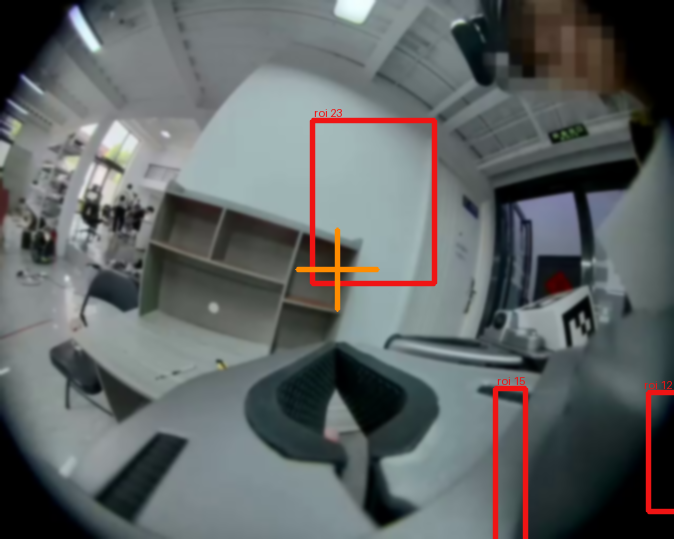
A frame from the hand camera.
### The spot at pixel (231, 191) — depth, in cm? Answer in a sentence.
The camera depth at the spot at pixel (231, 191) is 62.2cm.

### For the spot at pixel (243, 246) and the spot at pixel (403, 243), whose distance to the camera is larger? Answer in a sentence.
Ranking the spot at pixel (243, 246) and the spot at pixel (403, 243) by depth, the farther comes out as the spot at pixel (403, 243).

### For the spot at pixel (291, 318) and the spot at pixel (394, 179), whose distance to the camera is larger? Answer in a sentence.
For the spot at pixel (291, 318) versus the spot at pixel (394, 179), the deeper object is the spot at pixel (394, 179).

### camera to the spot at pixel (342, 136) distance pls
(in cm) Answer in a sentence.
The depth of the spot at pixel (342, 136) is 77.0cm.

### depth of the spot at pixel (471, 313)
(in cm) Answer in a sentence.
The z-distance from the camera to the spot at pixel (471, 313) is 125.6cm.

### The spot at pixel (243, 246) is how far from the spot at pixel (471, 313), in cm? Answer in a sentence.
Between the spot at pixel (471, 313) and the spot at pixel (243, 246), the distance is 195.0cm.

